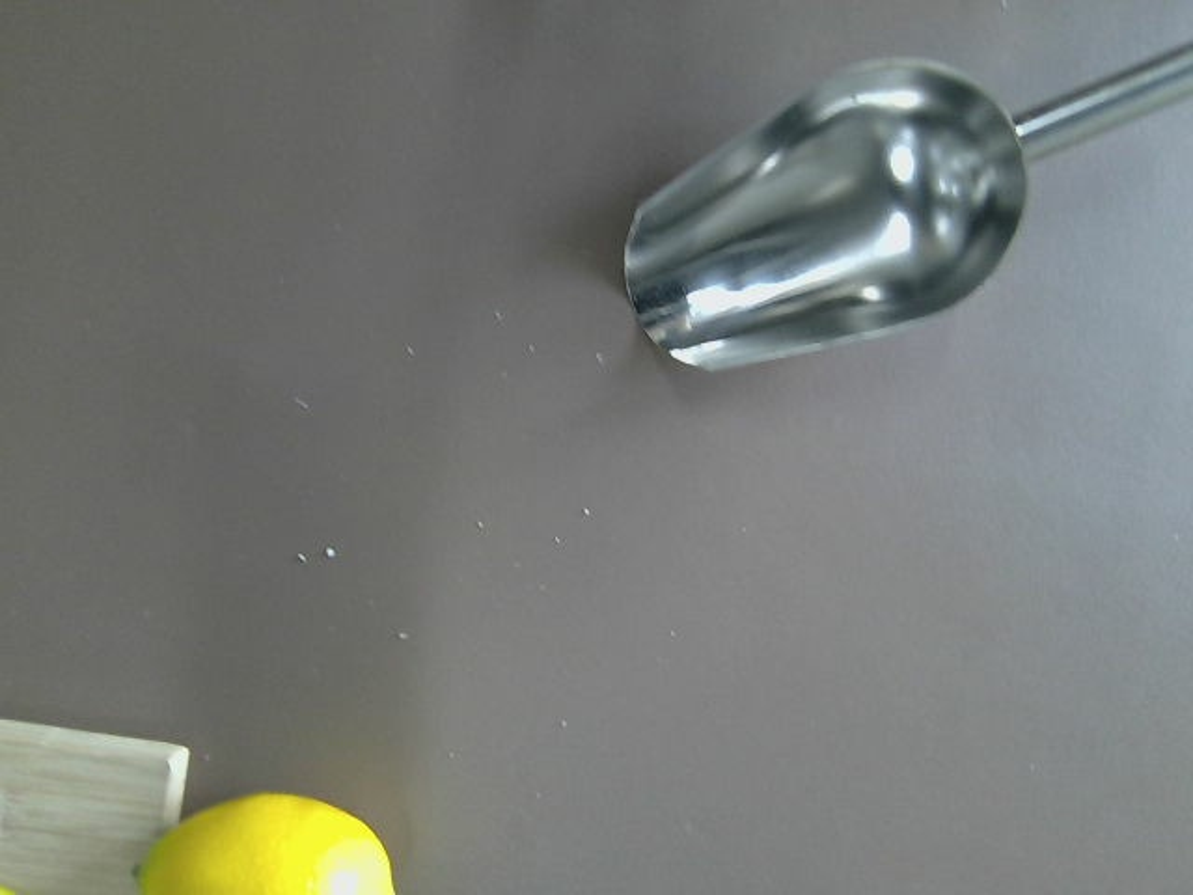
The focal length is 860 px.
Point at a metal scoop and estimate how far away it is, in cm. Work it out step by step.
Location: (828, 213)
Edge pixels: (844, 71), (980, 285)
Apparent size = sqrt((980 - 844)^2 + (285 - 71)^2) = 254 px
Real size: about 9.4 cm
Depth = focal length * real size / apparent size = 860 * 9.4 / 254 = 31.8 cm
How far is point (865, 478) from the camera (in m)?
0.362
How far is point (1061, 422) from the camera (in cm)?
36.7
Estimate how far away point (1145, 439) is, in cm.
37.0
